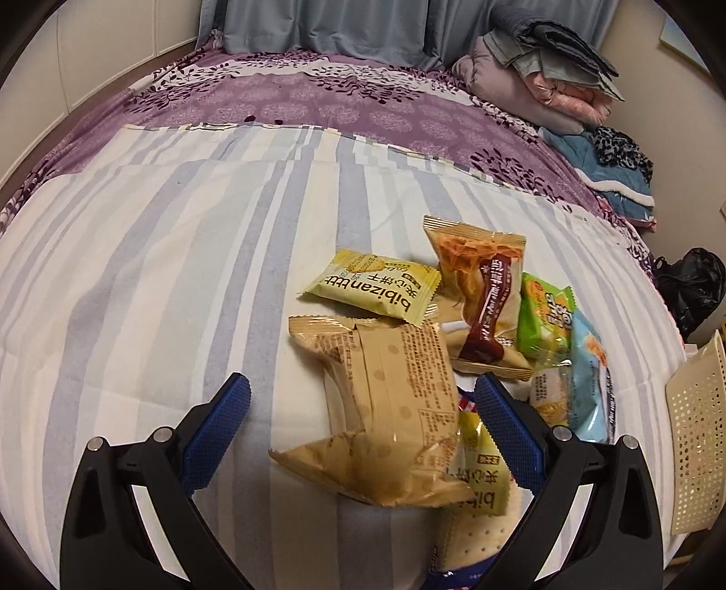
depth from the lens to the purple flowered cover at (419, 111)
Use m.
~0.58m.

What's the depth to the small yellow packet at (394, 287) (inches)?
~6in.

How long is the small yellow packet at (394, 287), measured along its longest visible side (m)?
~0.07m.

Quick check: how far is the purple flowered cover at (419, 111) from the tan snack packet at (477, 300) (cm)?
~65cm.

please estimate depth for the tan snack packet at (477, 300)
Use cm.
~15cm.

